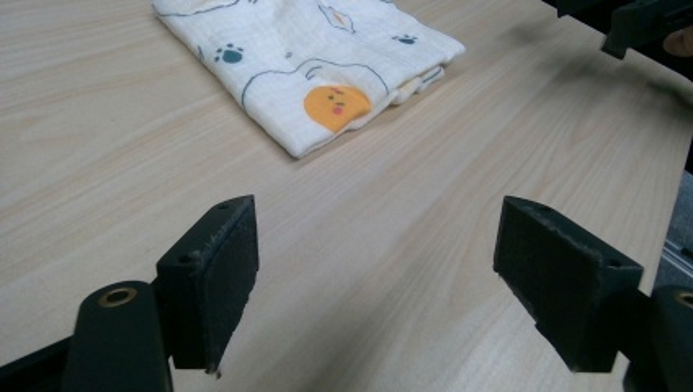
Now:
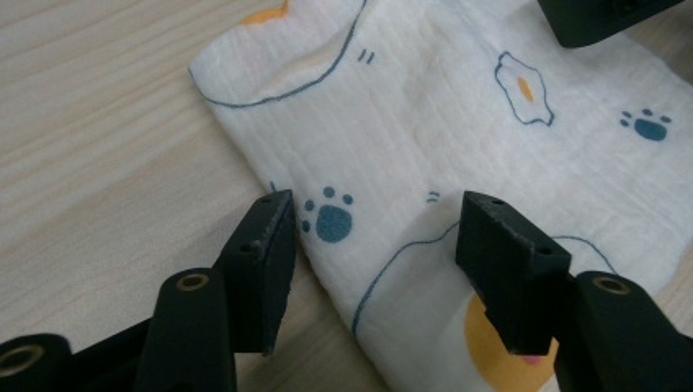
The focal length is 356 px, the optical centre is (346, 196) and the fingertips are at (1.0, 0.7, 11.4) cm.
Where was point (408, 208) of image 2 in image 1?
[274, 58]
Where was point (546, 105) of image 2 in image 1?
[350, 26]
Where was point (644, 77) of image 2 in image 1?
[406, 23]
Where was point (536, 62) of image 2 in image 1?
[346, 12]
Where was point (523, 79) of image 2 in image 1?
[337, 15]
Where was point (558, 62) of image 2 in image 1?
[355, 11]
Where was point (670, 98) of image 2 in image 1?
[418, 31]
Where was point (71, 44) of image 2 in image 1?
out of view
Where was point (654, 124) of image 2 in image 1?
[409, 39]
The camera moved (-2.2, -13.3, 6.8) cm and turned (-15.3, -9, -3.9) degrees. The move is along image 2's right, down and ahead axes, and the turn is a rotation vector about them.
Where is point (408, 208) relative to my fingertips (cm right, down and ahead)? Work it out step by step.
Same point in image 1: (274, 58)
Lens distortion: small
With the camera's turn undone = (274, 58) rotated by (15.3, 9, 3.9) degrees = (339, -67)
Disparity in y = -67 - 208 = -275 px
Pixels from centre = -67 - 196 = -263 px
Depth = (focal length * move down - pixels from centre * move ahead) / disparity = (356 * (-13.3) - (-263) * 6.8) / (-275) = (-4734.8 - (-1788.4)) / (-275) = -2946.4 / (-275) = 10.7 cm
Right of the camera = (x - centre x) * depth / focal length = (408 - 346) * 10.7 / 356 = 1.9 cm
Down from the camera = (y - centre y) * depth / focal length = (208 - 196) * 10.7 / 356 = 0.4 cm
From the fingertips = (right, down, depth) - fingertips = (1.9, 0.4, 10.7) - (1.0, 0.7, 11.4) = (0.9, -0.3, -0.7) cm
Would the fingertips close on that exact spot? yes
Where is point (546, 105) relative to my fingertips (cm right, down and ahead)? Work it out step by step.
Same point in image 1: (350, 26)
Lens distortion: small
With the camera's turn undone = (350, 26) rotated by (15.3, 9, 3.9) degrees = (431, -114)
Disparity in y = -114 - 105 = -219 px
Pixels from centre = -114 - 196 = -310 px
Depth = (focal length * move down - pixels from centre * move ahead) / disparity = (356 * (-13.3) - (-310) * 6.8) / (-219) = (-4734.8 - (-2108)) / (-219) = -2626.8 / (-219) = 12.0 cm
Right of the camera = (x - centre x) * depth / focal length = (546 - 346) * 12.0 / 356 = 6.7 cm
Down from the camera = (y - centre y) * depth / focal length = (105 - 196) * 12.0 / 356 = -3.1 cm
From the fingertips = (right, down, depth) - fingertips = (6.7, -3.1, 12.0) - (1.0, 0.7, 11.4) = (5.7, -3.8, 0.6) cm
Would the fingertips close on that exact spot? no
